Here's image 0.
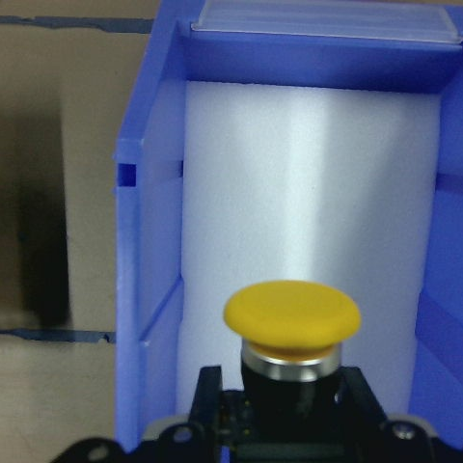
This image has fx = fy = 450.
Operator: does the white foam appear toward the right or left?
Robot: right
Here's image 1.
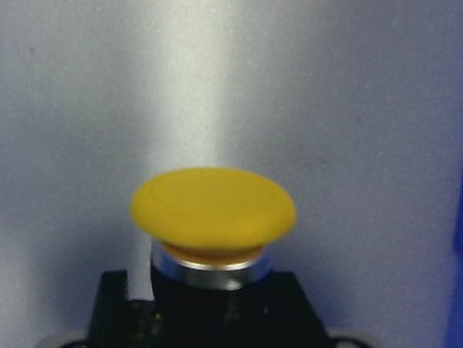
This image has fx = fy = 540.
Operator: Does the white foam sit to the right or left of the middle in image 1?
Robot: left
